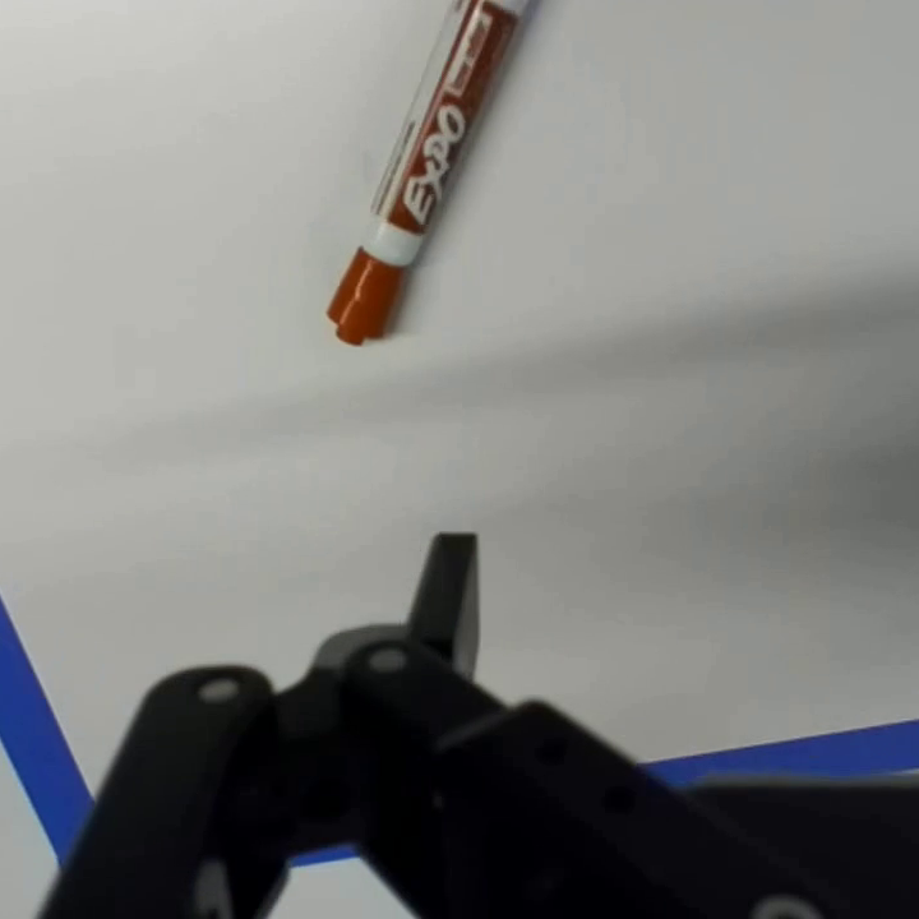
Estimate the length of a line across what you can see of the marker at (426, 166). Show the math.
Actual size: about 1.9 cm
Edges: (392, 151), (455, 179)
Apparent size = sqrt((455 - 392)^2 + (179 - 151)^2) = 69 px
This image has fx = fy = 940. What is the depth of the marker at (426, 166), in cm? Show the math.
Distance from the camera = focal length * actual size / apparent size = 940 * 1.9 / 69 = 25.9 cm
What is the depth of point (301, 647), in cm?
33.7
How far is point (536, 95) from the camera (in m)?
0.269
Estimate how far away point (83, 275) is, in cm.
28.5
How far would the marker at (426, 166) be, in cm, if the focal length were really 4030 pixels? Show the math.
Distance from the camera = focal length * actual size / apparent size = 4030 * 1.9 / 69 = 111.0 cm
